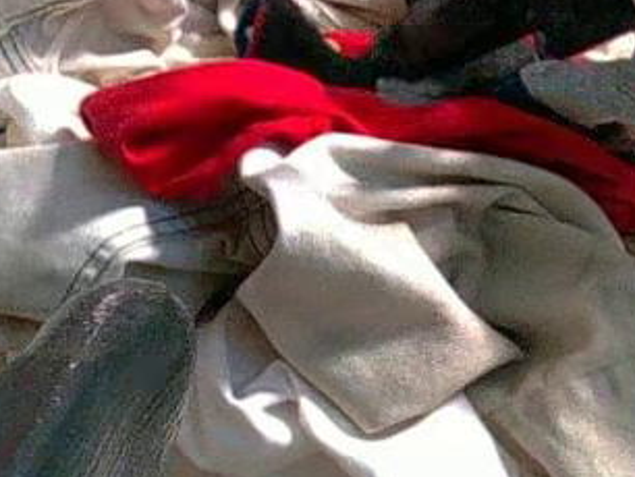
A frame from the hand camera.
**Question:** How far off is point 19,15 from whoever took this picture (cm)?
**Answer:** 37.6 cm

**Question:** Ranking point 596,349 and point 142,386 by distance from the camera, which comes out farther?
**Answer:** Point 596,349

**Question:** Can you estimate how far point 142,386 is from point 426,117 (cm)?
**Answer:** 21.4 cm

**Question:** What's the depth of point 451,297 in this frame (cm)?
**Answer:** 26.5 cm

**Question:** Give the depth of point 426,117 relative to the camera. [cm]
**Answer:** 28.4 cm

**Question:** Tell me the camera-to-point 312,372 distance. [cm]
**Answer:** 25.8 cm

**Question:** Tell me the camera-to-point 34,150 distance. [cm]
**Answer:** 29.0 cm

